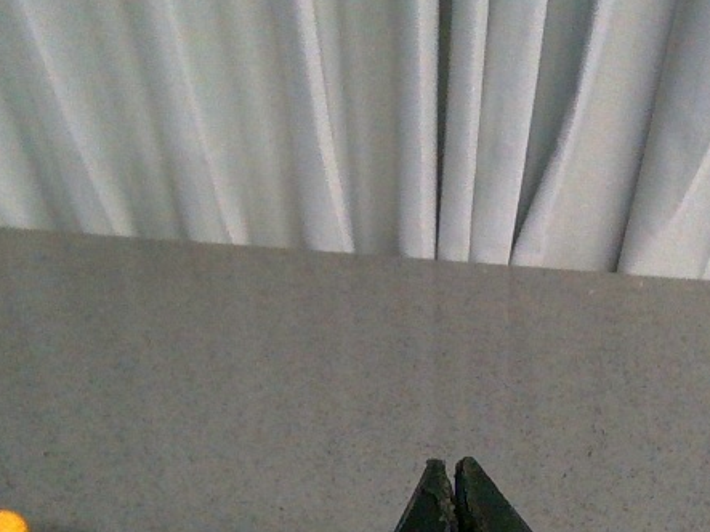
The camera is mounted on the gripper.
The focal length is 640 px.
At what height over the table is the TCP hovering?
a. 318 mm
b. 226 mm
b.
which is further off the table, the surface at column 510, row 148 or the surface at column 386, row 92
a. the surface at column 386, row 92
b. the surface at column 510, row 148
a.
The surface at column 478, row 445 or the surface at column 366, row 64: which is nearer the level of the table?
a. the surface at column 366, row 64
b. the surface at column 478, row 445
b.
